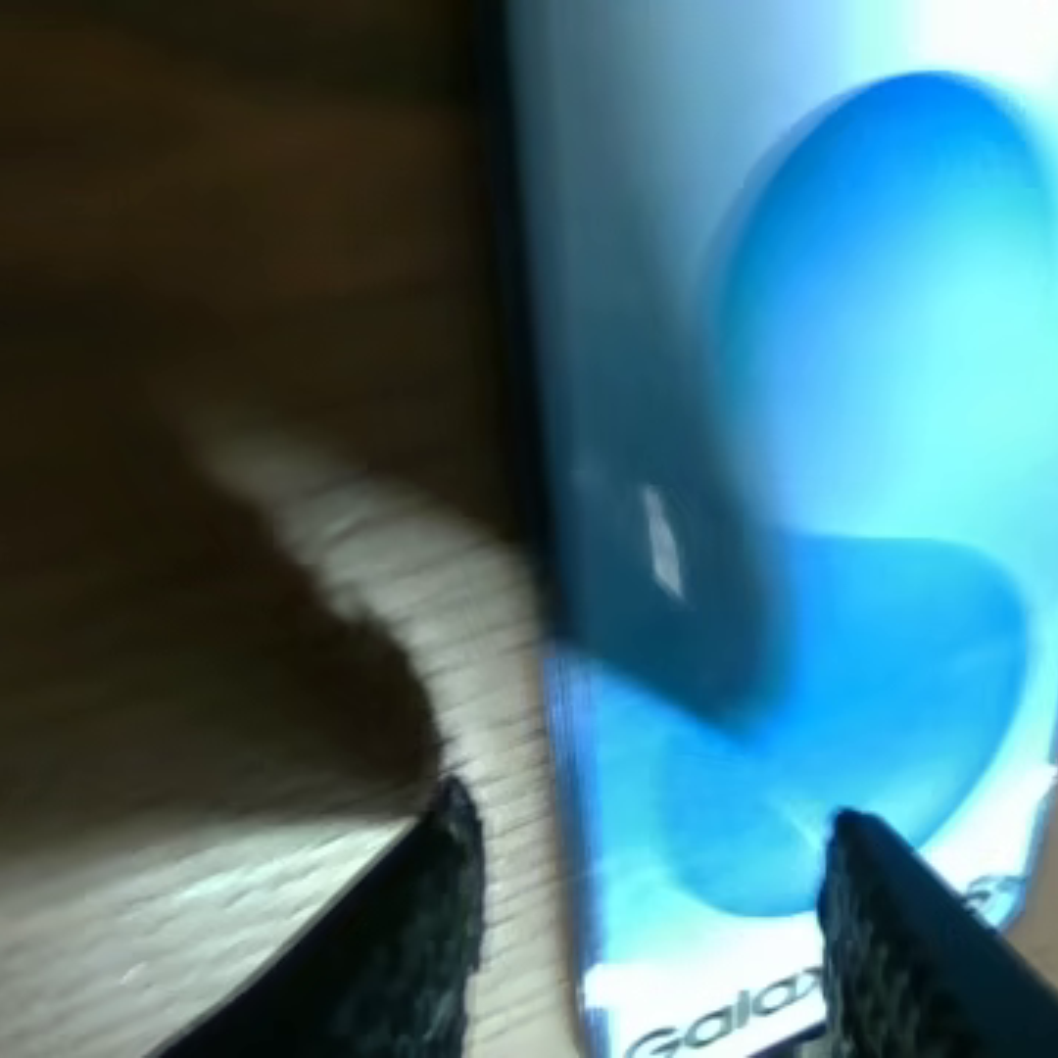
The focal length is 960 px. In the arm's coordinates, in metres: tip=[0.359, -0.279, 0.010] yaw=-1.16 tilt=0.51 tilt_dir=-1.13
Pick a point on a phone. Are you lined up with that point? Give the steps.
Phone: at (847, 192)
Where the gripper would land: (598, 802)
Gap right in the picture ≈ 0.022 m
Gap up in the picture ≈ 0.063 m
Picture right, in the arm's axes = (cos(yaw), sin(yaw)) = (cos(-1.16), sin(-1.16)) = (0.399, -0.917)
Picture up, in the arm's axes = (-sin(yaw), cos(yaw)) = (0.917, 0.399)
Move = gap right * picture right + gap up * picture up = 0.022 * (0.399, -0.917) + 0.063 * (0.917, 0.399) = (0.067, 0.005) m
Target = tip + move = (0.359, -0.279) + (0.067, 0.005) = (0.426, -0.274) m
Length of the move = sqrt(0.067^2 + 0.005^2) = 0.067 m
Lined up (within 0.02 m)? 0.067 >= 0.02, so no
